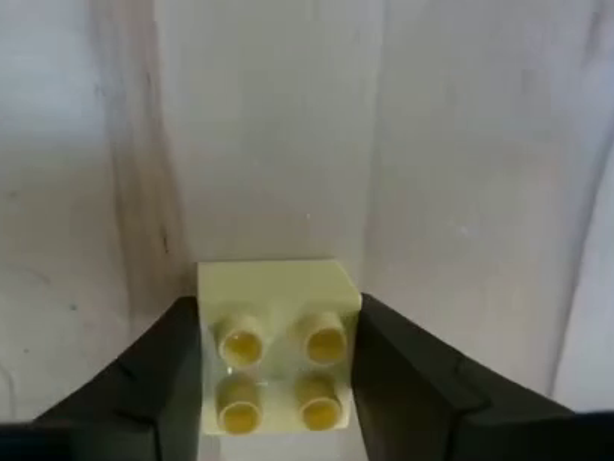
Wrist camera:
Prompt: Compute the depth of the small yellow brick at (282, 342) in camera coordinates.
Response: 97 mm

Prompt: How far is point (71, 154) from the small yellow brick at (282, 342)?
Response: 60 mm

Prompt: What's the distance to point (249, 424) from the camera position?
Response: 97 mm

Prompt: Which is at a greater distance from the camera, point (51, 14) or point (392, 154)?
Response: point (392, 154)

